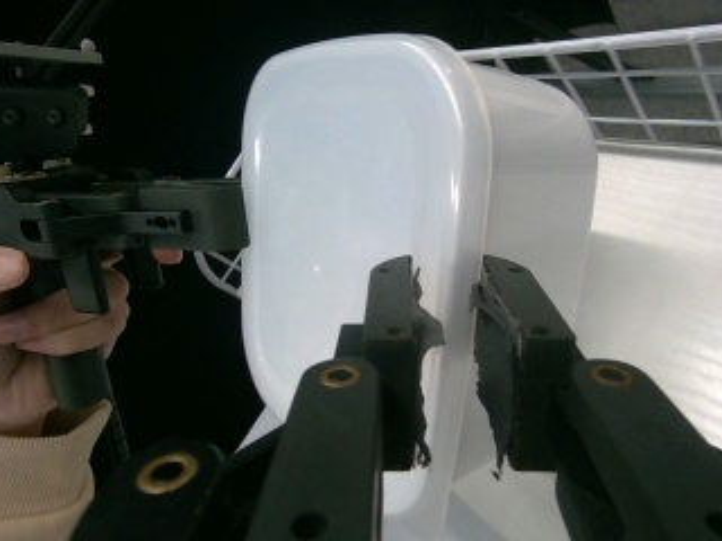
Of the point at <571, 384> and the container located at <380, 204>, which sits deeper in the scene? container located at <380, 204>
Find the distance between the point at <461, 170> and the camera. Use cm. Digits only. 10
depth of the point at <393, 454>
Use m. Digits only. 0.08
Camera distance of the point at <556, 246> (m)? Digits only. 0.16
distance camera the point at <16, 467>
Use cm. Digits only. 27
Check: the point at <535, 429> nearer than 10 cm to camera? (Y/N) Y
